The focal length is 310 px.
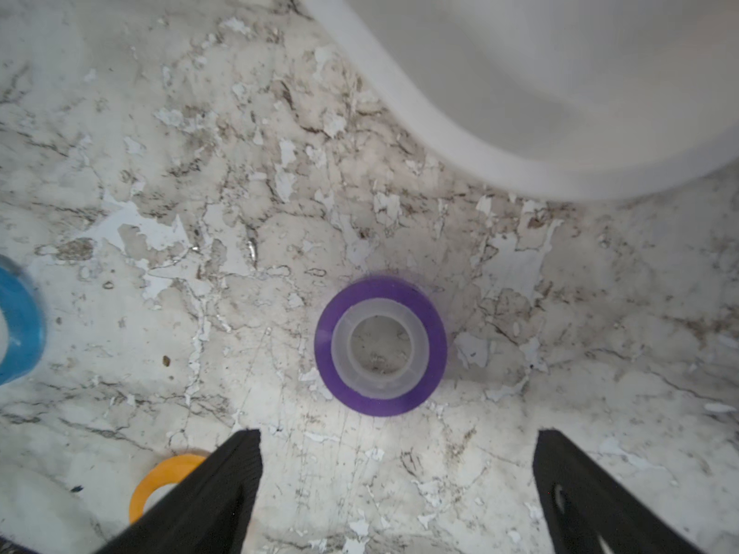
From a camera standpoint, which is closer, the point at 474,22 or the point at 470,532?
the point at 474,22

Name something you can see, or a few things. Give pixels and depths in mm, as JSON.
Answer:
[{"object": "purple tape roll", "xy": [381, 347], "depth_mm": 133}]

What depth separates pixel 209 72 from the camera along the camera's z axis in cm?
12.5

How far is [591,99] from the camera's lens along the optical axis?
4.12 inches

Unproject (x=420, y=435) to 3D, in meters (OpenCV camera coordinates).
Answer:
(0.023, 0.065, 0.136)

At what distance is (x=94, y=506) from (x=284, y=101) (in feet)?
0.67

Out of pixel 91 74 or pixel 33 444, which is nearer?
pixel 91 74

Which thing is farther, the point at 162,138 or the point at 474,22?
the point at 162,138

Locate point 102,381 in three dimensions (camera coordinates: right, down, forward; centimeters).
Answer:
(-12.3, 4.5, 15.3)

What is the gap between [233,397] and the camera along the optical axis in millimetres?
145

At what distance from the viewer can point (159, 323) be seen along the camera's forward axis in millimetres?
145

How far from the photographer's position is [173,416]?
0.495 feet

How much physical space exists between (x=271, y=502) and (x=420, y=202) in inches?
5.76

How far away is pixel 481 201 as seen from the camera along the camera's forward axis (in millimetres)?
119

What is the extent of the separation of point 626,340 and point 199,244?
0.18m

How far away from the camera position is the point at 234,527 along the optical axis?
0.282 feet

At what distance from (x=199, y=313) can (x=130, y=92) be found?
0.287 ft

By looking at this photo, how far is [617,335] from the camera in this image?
11.9 centimetres
